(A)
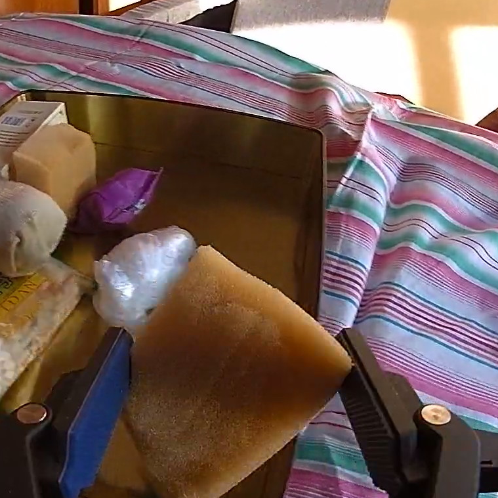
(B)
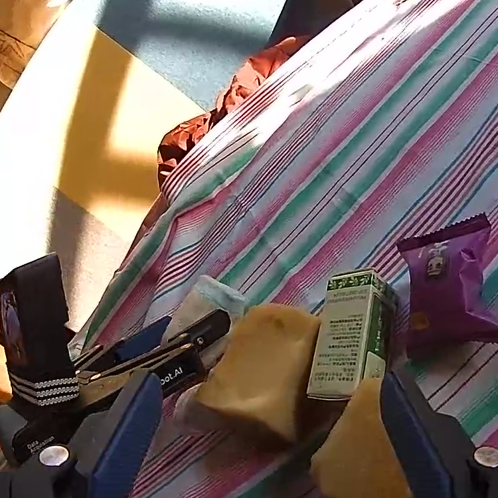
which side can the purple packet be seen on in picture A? left
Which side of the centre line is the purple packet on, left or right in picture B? right
